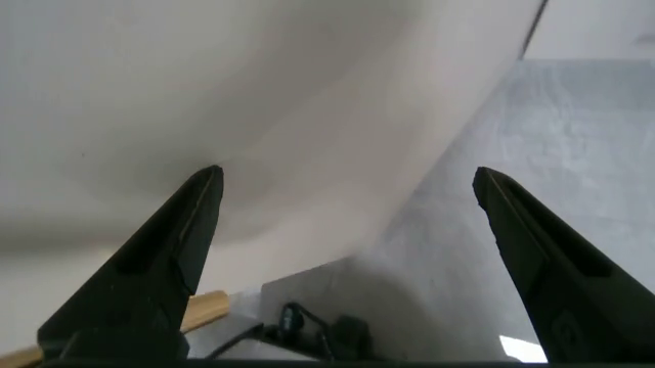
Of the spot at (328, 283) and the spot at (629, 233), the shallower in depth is the spot at (629, 233).
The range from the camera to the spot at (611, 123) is 54.3 cm.
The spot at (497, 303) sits 57.4 cm from the camera.
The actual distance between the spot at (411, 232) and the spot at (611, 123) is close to 37.4 cm.
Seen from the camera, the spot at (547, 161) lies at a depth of 57.2 cm.
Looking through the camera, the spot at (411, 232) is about 64.1 cm away.
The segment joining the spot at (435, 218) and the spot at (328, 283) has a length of 25.4 cm.
